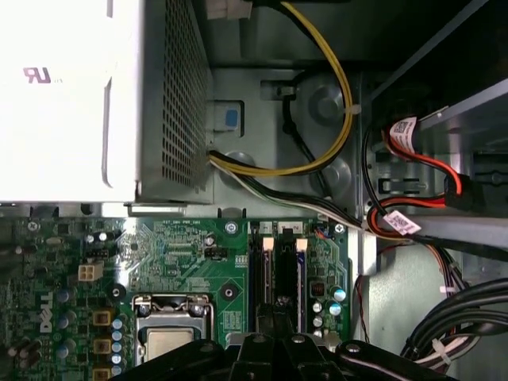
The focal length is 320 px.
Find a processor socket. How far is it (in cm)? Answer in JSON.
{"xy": [171, 321], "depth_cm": 20.4}
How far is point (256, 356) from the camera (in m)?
0.091
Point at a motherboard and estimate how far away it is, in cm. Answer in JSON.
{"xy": [103, 294], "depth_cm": 21.0}
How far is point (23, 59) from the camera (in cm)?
7.1
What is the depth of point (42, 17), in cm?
7.2
